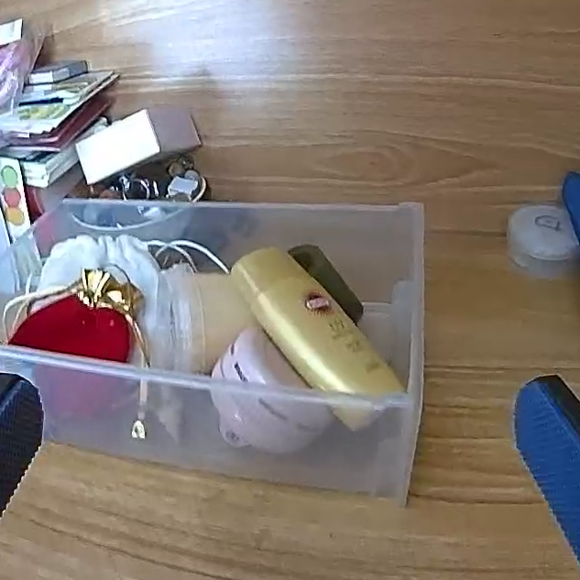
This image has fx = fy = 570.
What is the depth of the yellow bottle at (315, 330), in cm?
28.1
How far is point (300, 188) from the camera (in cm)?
47.0
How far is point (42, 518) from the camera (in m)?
0.245
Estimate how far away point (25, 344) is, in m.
0.300
